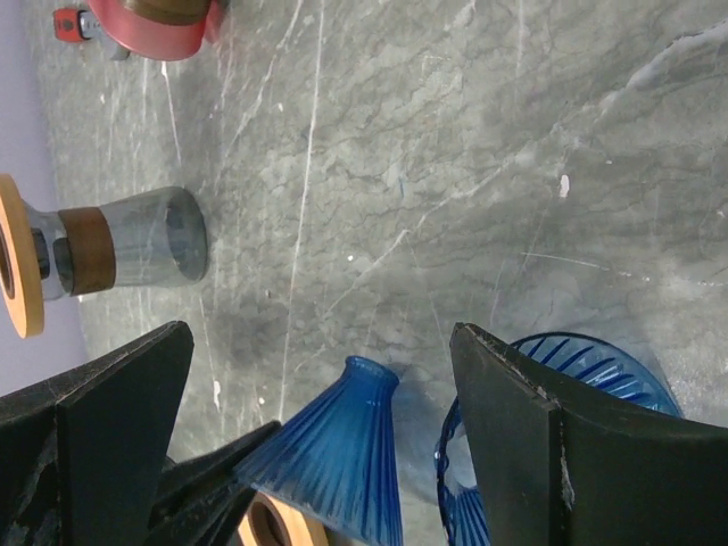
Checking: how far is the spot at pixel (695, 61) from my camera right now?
0.155 meters
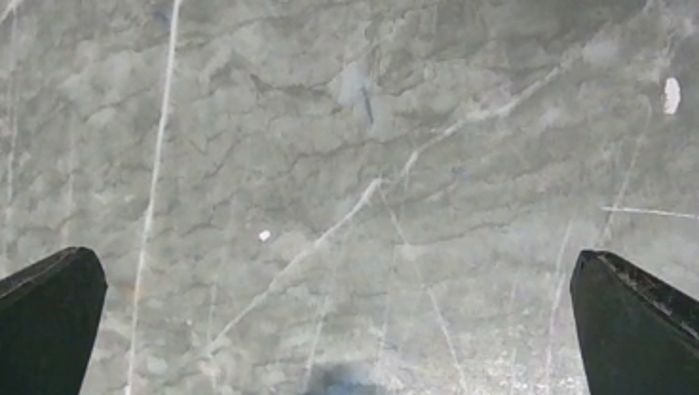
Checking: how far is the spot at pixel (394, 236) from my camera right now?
0.237 meters
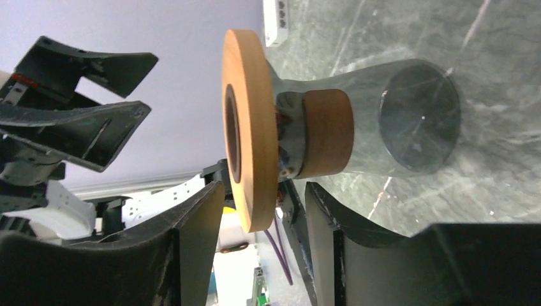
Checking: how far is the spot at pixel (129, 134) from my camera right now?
0.271 meters
